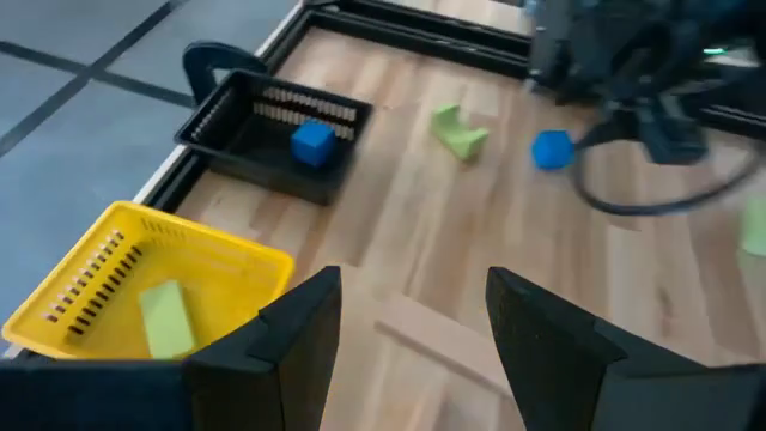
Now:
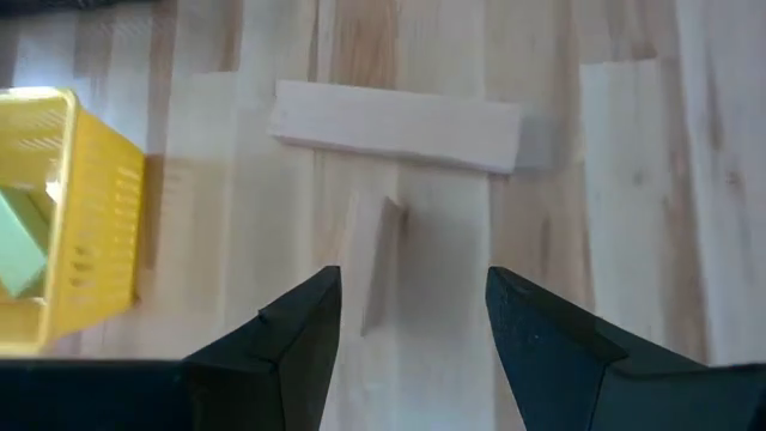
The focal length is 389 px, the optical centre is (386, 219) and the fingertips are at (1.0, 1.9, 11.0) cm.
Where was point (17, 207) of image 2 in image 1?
[185, 301]
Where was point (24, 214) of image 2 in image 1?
[189, 309]
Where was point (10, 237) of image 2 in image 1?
[174, 320]
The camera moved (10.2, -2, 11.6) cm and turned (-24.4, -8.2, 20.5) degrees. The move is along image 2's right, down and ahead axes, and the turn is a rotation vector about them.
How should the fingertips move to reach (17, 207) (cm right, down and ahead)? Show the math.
Match in image 1: (185, 301)
Lens distortion: small
Corrected for the turn = (185, 301) rotated by (24.4, 8.2, -20.5) degrees = (264, 187)
Disparity in x = 264 - 17 = 247 px
Pixels from centre = 264 - 386 = -122 px
Depth = (focal length * move right - pixels from centre * move ahead) / disparity = (389 * 10.2 - (-122) * 11.6) / 247 = (3967.8 - (-1415.2)) / 247 = 5383 / 247 = 21.8 cm
Right of the camera ≈ -21.0 cm
Down from the camera ≈ -0.6 cm
Offset = (right, down, depth) - fingertips = (-21.0, -0.6, 21.8) - (1.0, 1.9, 11.0) = (-22.0, -2.5, 10.8) cm
Is that point where the fingertips would close? no
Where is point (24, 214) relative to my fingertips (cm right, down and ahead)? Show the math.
Match in image 1: (189, 309)
Lens distortion: small
Corrected for the turn = (189, 309) rotated by (24.4, 8.2, -20.5) degrees = (271, 192)
Disparity in x = 271 - 24 = 247 px
Pixels from centre = 271 - 386 = -115 px
Depth = (focal length * move right - pixels from centre * move ahead) / disparity = (389 * 10.2 - (-115) * 11.6) / 247 = (3967.8 - (-1334)) / 247 = 5301.8 / 247 = 21.5 cm
Right of the camera ≈ -20.3 cm
Down from the camera ≈ -0.2 cm
Offset = (right, down, depth) - fingertips = (-20.3, -0.2, 21.5) - (1.0, 1.9, 11.0) = (-21.3, -2.1, 10.5) cm
Is that point where the fingertips would close? no
